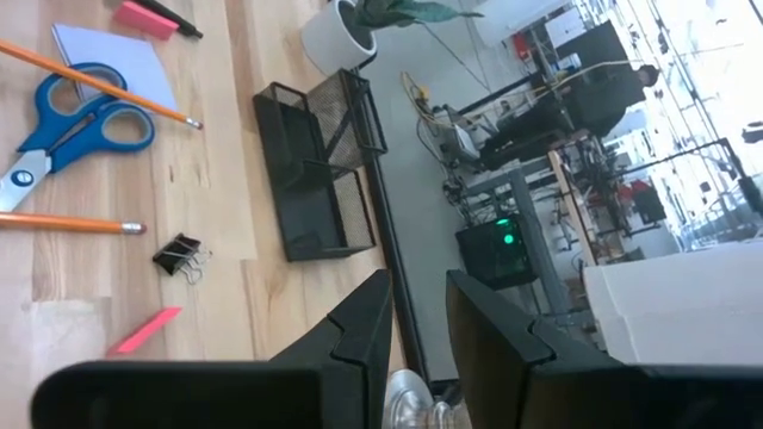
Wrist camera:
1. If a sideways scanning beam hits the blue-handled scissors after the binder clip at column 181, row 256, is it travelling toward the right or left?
left
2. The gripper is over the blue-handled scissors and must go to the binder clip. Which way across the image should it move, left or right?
right
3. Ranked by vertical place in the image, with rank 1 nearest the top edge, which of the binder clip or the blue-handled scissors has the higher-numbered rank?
the binder clip
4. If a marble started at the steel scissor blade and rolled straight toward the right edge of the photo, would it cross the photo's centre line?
yes
